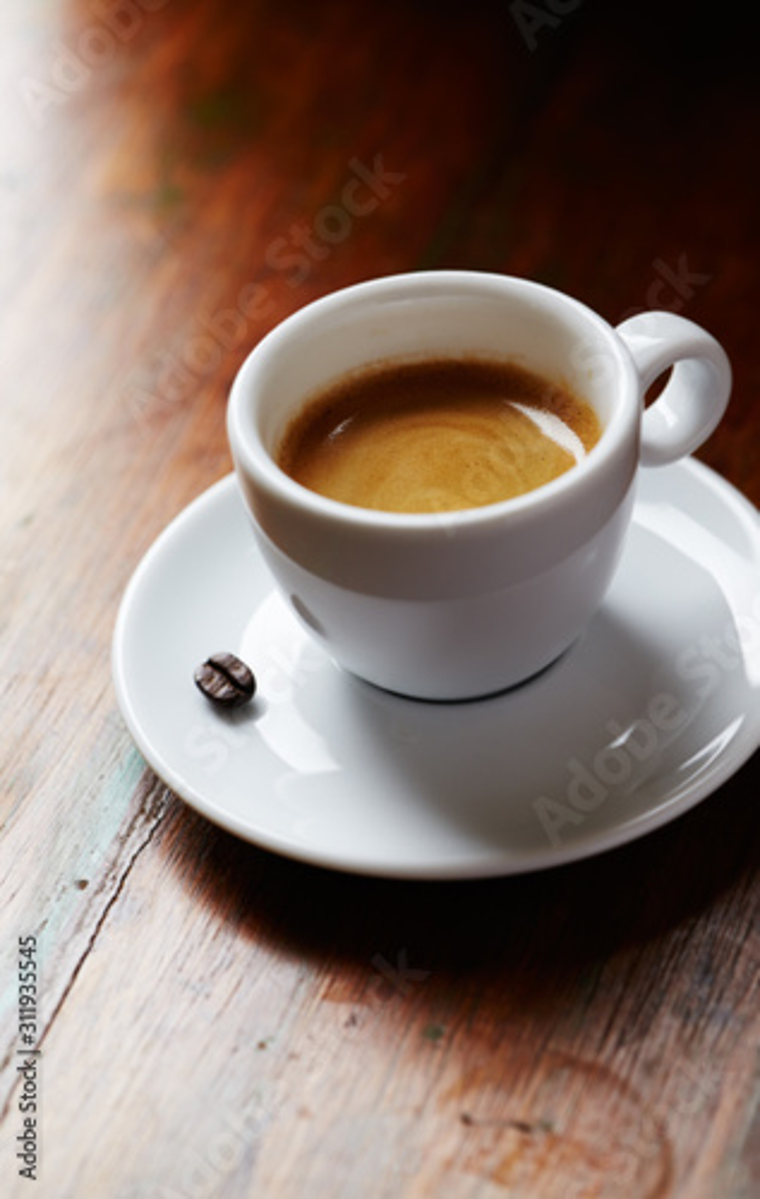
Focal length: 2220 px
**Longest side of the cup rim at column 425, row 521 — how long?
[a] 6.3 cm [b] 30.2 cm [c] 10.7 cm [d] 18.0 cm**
[a]

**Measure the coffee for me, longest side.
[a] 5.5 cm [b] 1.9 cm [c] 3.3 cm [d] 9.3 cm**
[a]

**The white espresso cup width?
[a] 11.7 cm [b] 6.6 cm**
[b]

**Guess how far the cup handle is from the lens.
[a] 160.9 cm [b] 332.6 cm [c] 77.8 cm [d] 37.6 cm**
[d]

